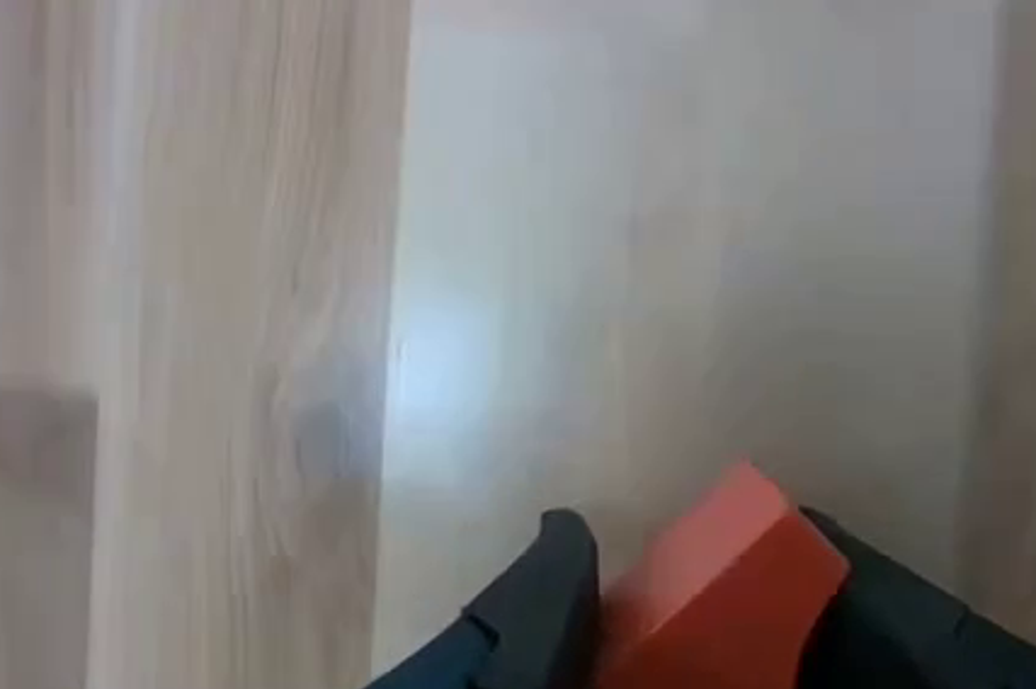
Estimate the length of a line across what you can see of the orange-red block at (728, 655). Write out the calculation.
Physical size ≈ 2.1 cm
Edge pixels: (603, 654), (799, 656)
Size in pixels = √((799 − 603)² + (656 − 654)²) = 196 px
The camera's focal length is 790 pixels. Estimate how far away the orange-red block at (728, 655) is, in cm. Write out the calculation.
Depth = focal length × physical size / size in pixels = 790 × 2.1 / 196 = 8.5 cm
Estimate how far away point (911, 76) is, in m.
0.12
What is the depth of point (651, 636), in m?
0.08
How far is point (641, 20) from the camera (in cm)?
11.7
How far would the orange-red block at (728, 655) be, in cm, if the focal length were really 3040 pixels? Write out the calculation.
Depth = focal length × physical size / size in pixels = 3040 × 2.1 / 196 = 32.6 cm
